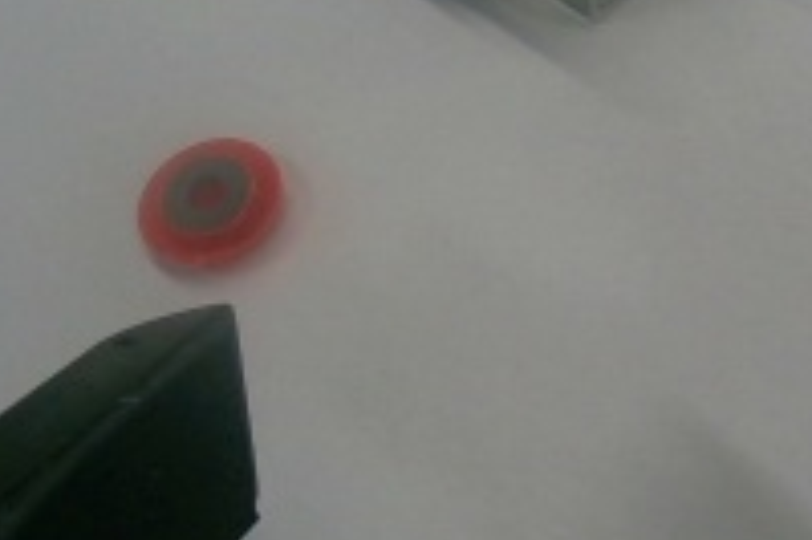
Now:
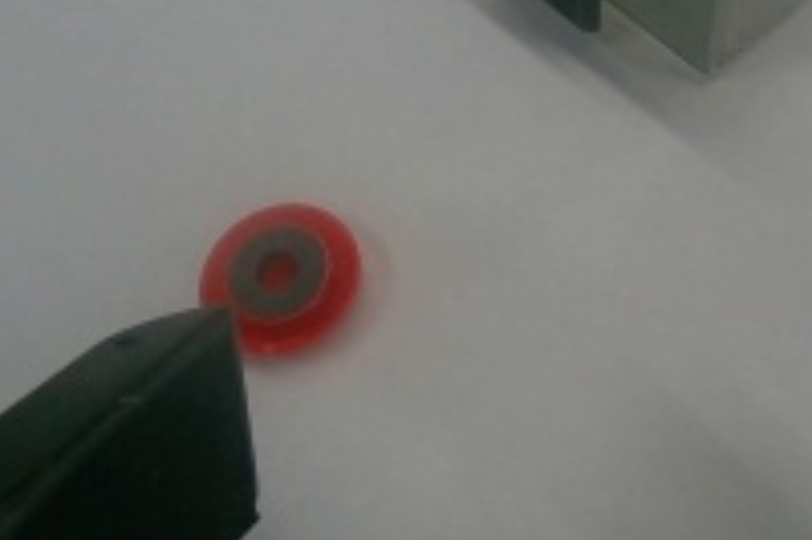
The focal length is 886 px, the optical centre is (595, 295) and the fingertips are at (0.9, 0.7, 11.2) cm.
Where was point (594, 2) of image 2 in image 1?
out of view
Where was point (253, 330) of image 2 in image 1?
[184, 245]
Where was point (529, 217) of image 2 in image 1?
[435, 145]
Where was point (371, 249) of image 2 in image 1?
[292, 175]
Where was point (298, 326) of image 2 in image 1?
[225, 241]
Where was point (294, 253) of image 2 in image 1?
[222, 179]
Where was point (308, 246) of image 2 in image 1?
[235, 172]
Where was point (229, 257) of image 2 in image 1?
[164, 184]
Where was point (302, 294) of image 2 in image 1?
[228, 212]
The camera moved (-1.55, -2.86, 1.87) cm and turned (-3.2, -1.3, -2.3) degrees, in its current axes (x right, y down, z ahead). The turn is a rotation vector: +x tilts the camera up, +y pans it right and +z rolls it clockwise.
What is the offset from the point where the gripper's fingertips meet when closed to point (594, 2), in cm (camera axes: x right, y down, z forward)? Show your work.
Match in image 1: out of view, so can't triangulate
Estimated depth: about 16.8 cm
Right of the camera = (x - centre x) * depth / focal length = (594 - 595) * 16.8 / 886 = 0.0 cm
Down from the camera = (y - centre y) * depth / focal length = (2 - 295) * 16.8 / 886 = -5.6 cm
Offset = (right, down, depth) - fingertips = (0.0, -5.6, 16.8) - (0.9, 0.7, 11.2) = (-0.9, -6.3, 5.6) cm
Between the fingers? no
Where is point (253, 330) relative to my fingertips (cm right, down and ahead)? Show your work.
Match in image 1: (184, 245)
Lens distortion: small
With the camera's turn undone = (184, 245) rotated by (3.2, 1.3, 2.3) degrees = (209, 180)
Shift in y = 180 - 330 = -150 px
Pixels from centre = 180 - 295 = -115 px
Depth = (focal length * move down - pixels from centre * move ahead) / shift = (886 * (-2.86) - (-115) * 1.87) / (-150) = (-2533.96 - (-215.05)) / (-150) = -2318.91 / (-150) = 15.5 cm
Right of the camera = (x - centre x) * depth / focal length = (253 - 595) * 15.5 / 886 = -6.0 cm
Down from the camera = (y - centre y) * depth / focal length = (330 - 295) * 15.5 / 886 = 0.6 cm
Offset = (right, down, depth) - fingertips = (-6.0, 0.6, 15.5) - (0.9, 0.7, 11.2) = (-6.9, -0.1, 4.3) cm
Between the fingers? no
